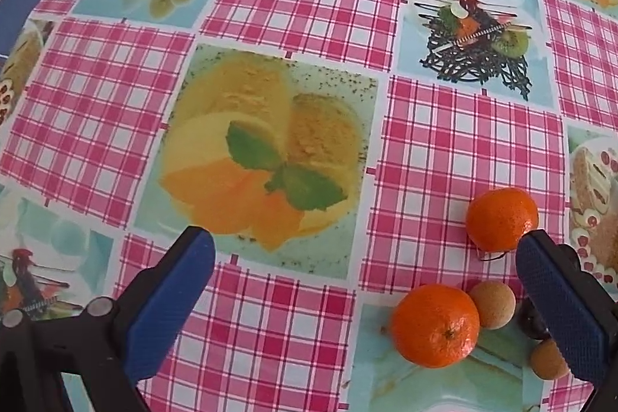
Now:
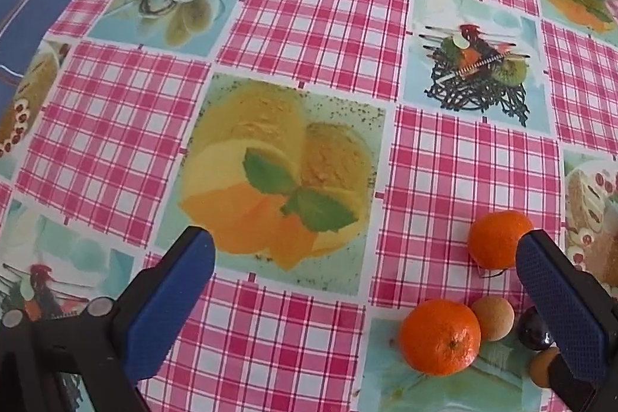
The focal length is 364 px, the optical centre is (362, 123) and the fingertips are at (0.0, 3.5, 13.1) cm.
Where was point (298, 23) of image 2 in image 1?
out of view
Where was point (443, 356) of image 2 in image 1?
[438, 346]
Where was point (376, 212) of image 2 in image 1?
[367, 189]
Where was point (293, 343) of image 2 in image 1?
[278, 329]
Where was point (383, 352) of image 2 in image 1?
[374, 341]
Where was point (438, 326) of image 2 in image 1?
[433, 313]
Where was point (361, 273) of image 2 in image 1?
[350, 254]
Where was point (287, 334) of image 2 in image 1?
[271, 321]
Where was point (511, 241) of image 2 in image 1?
[513, 222]
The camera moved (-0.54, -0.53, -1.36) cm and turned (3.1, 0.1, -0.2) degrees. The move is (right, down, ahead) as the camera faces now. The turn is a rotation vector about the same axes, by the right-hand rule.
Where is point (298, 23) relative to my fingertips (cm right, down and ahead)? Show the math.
Match in image 1: out of view, so can't triangulate
Estimated depth: about 24.8 cm
Right of the camera: about -4.5 cm
Down from the camera: about -7.1 cm
From the fingertips = (right, down, depth) - fingertips = (-4.5, -7.1, 24.8) - (0.0, 3.5, 13.1) = (-4.5, -10.6, 11.7) cm
Between the fingers? no
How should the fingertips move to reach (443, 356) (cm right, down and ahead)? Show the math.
Match in image 1: (438, 346)
Lens distortion: too large to triangulate
Estimated depth: about 13.5 cm
Right of the camera: about 3.6 cm
Down from the camera: about 10.4 cm
From the fingertips = (right, down, depth) - fingertips = (3.6, 10.4, 13.5) - (0.0, 3.5, 13.1) = (3.6, 6.9, 0.4) cm
Between the fingers? no
